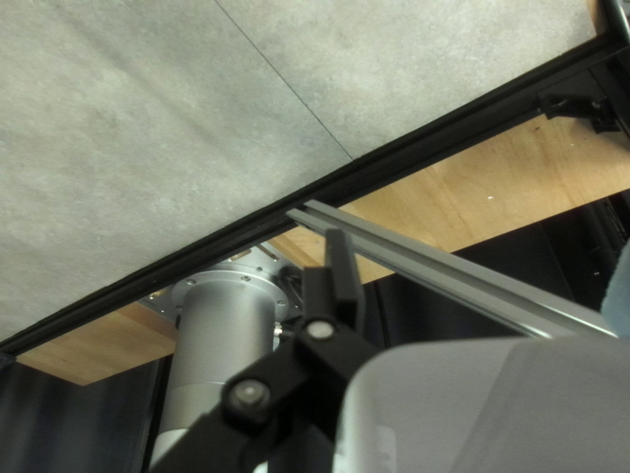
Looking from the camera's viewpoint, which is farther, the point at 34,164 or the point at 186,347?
the point at 186,347

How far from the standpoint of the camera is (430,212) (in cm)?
39.3

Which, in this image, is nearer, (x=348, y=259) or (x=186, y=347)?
(x=348, y=259)

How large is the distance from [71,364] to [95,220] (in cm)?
32.6

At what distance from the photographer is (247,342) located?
1.414ft

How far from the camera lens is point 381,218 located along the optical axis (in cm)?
40.0

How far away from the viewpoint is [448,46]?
0.912 feet

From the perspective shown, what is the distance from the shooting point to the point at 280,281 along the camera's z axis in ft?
1.566

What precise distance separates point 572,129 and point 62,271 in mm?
453

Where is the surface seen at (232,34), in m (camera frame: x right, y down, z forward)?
(-0.048, -0.117, 0.271)

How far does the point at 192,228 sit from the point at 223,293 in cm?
8.1

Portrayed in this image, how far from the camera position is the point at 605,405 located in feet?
0.239

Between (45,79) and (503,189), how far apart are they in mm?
333

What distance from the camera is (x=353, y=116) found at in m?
0.315

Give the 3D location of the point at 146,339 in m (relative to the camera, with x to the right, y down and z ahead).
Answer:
(-0.204, 0.125, 0.556)

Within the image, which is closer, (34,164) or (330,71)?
(330,71)

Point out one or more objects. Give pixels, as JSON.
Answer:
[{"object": "metal rail", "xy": [453, 276]}]

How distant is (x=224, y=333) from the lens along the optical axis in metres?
0.426
